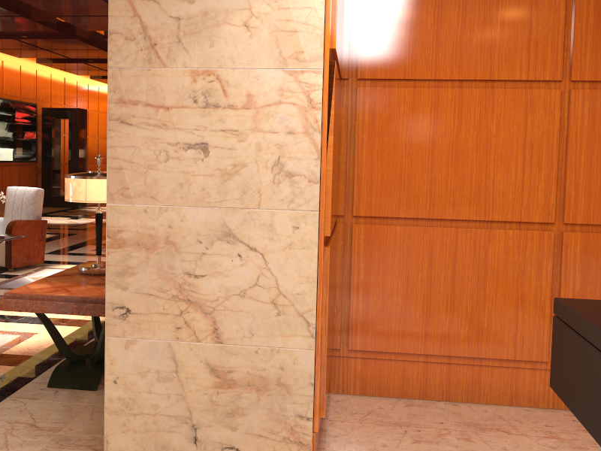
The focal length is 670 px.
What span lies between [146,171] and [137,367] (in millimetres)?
879

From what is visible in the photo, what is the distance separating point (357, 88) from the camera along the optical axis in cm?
386

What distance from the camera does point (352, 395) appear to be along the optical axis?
409cm

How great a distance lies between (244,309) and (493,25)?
7.15 ft

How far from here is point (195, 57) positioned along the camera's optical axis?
2809 mm

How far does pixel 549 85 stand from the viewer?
12.4 ft

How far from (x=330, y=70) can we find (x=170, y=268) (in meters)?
1.11

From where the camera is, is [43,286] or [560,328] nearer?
[560,328]

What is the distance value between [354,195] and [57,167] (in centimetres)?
1440

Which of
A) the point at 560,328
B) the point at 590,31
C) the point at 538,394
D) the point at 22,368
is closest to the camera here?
the point at 560,328

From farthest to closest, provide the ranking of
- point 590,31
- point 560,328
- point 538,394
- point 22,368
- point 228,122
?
point 22,368 > point 538,394 > point 590,31 > point 228,122 > point 560,328

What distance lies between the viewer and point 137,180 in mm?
2883

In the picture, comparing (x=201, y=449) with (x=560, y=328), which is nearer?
(x=560, y=328)

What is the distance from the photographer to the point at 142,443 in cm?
300

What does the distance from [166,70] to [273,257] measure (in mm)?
931

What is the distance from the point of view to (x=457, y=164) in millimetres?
3859

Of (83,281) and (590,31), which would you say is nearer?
(590,31)

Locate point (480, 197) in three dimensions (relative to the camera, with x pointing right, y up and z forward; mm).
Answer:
(1030, 163, 3866)

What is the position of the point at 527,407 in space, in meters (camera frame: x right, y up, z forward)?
(1.32, -1.06, 4.01)

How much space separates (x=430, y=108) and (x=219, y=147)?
1.52 m

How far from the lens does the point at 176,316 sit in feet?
9.61

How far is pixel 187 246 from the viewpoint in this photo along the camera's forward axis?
2.89m

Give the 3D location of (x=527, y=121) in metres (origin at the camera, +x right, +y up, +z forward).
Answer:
(1.28, 0.59, 3.80)
